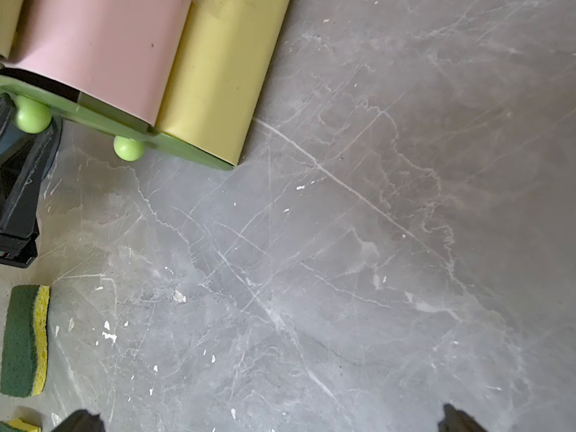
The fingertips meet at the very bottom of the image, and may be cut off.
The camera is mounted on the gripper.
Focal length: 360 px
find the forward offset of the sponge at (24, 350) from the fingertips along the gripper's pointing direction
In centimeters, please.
Around 22.5cm to go.
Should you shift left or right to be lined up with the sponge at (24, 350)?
Left, no doubt.
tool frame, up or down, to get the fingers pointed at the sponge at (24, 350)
Move the gripper down.
